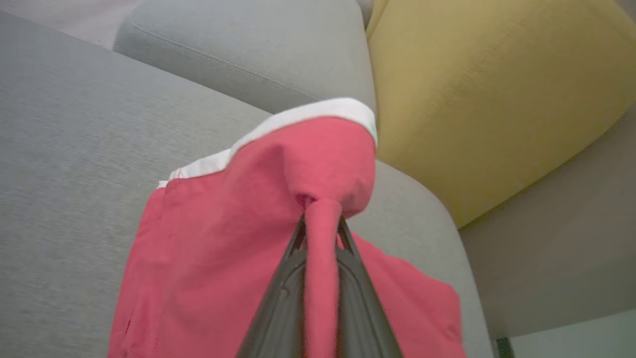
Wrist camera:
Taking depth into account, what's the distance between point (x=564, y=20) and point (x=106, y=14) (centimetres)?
152.9 centimetres
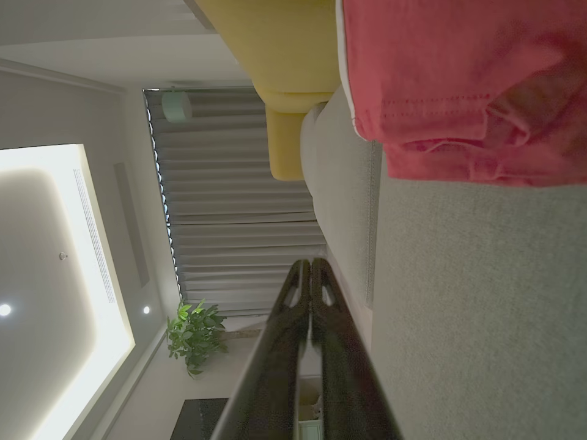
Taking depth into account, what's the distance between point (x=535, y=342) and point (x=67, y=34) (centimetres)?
221.8 centimetres
